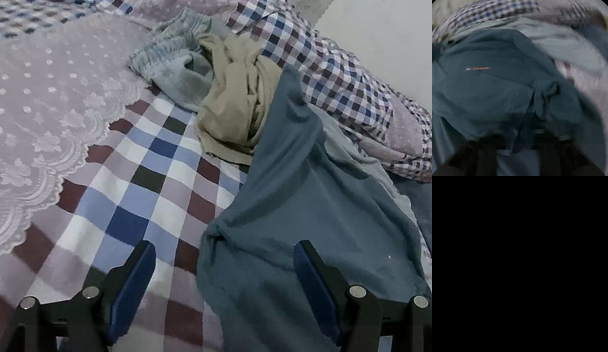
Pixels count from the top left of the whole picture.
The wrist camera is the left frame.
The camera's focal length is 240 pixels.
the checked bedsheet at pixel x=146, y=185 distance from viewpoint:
0.176m
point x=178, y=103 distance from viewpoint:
0.286m
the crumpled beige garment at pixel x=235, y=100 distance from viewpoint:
0.253m
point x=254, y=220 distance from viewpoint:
0.202m
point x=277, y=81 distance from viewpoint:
0.268m
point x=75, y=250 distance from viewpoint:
0.112m
